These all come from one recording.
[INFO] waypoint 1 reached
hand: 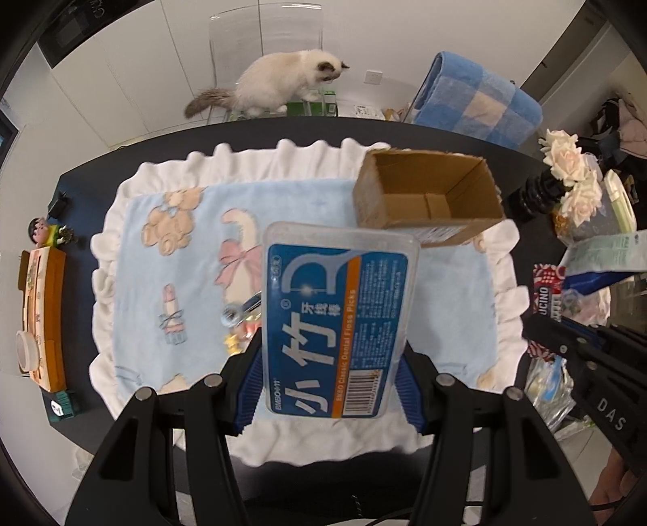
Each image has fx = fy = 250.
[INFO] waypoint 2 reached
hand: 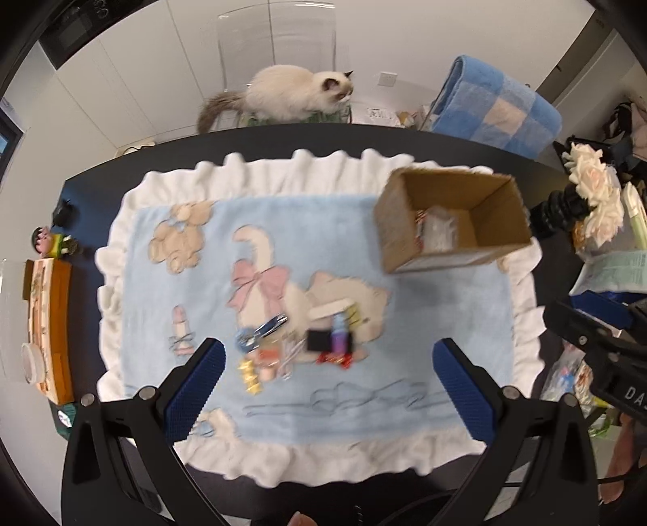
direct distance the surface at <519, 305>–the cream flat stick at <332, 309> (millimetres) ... 359
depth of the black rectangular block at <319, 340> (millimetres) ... 340
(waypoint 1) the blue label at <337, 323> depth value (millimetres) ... 83
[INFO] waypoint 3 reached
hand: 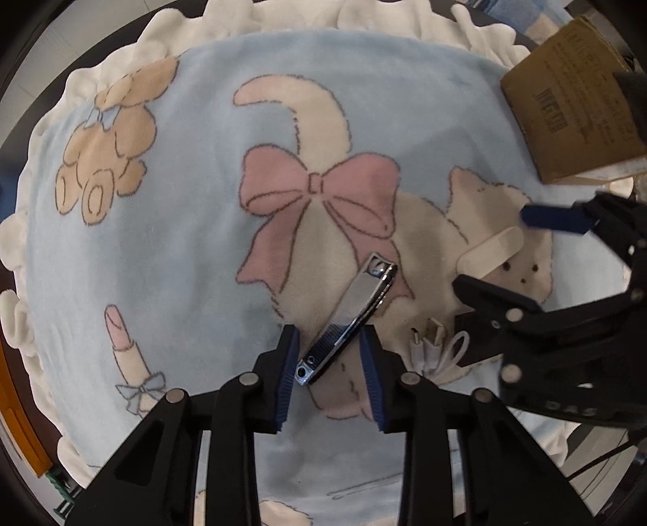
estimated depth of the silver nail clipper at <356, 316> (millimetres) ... 120
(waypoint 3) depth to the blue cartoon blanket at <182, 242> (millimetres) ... 114
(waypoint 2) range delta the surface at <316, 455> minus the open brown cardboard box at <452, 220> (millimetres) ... -86
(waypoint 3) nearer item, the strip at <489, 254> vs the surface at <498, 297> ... surface at <498, 297>
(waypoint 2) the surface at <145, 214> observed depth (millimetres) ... 362
